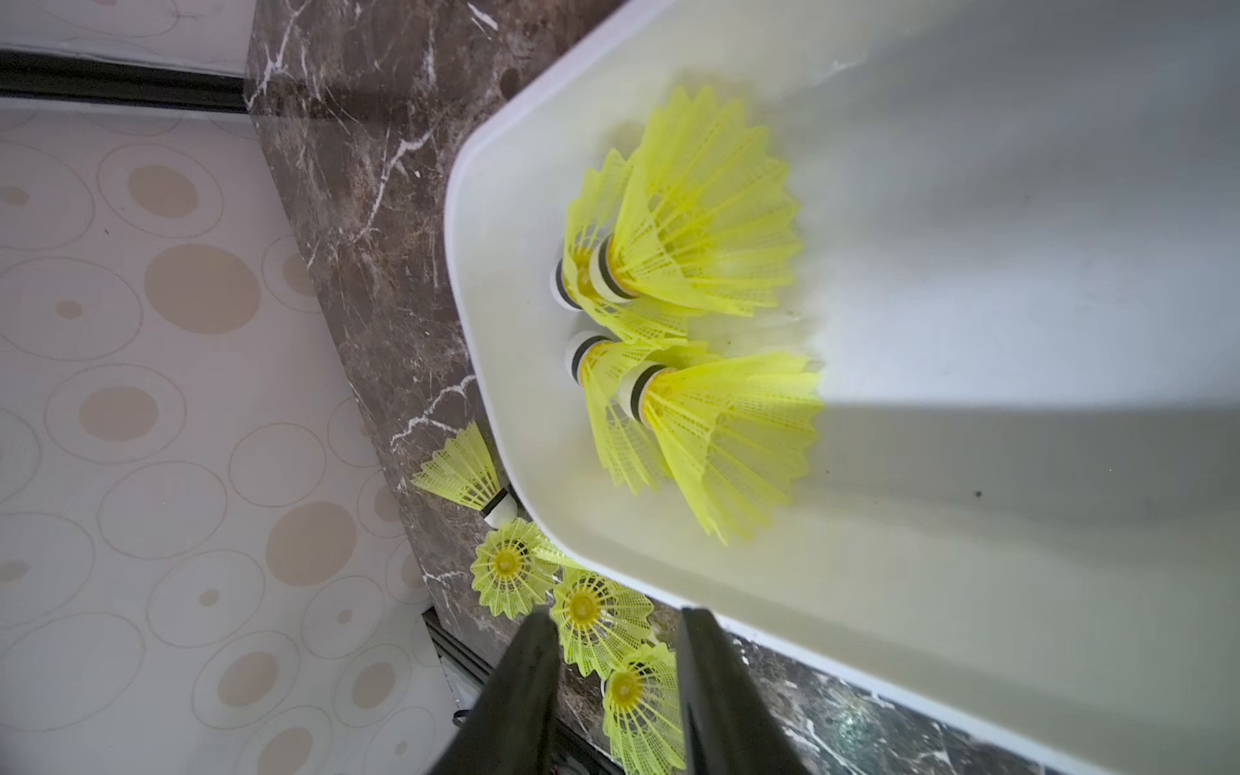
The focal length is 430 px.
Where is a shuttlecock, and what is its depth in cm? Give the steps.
Location: (458, 472)
Opposite edges: (441, 449), (502, 524)
Size in pixels = sqrt((502 - 441)^2 + (524 - 449)^2) = 97 px
Actual size: about 7.3 cm
Depth = focal length * actual size / size in pixels = 430 * 7.3 / 97 = 32.4 cm
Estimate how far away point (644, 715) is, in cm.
28.2
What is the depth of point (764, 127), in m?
0.142
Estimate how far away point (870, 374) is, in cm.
14.8
